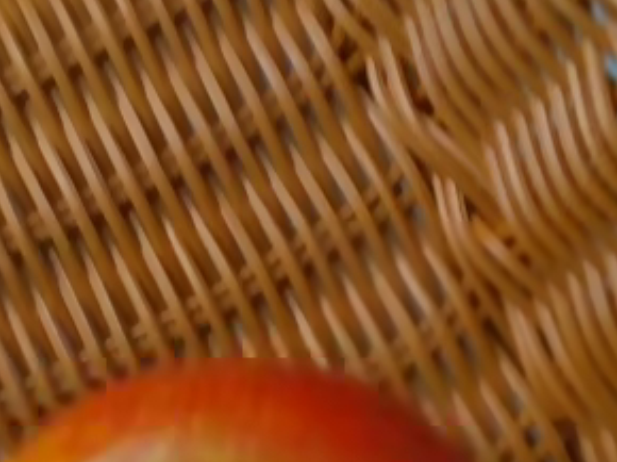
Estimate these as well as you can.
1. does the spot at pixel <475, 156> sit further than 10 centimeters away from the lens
yes
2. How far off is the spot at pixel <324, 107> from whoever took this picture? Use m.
0.224 meters
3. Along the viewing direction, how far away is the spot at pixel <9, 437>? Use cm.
21.3 centimeters
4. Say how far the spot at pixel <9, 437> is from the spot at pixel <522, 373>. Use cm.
8.6 centimeters
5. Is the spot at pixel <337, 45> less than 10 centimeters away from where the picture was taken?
no
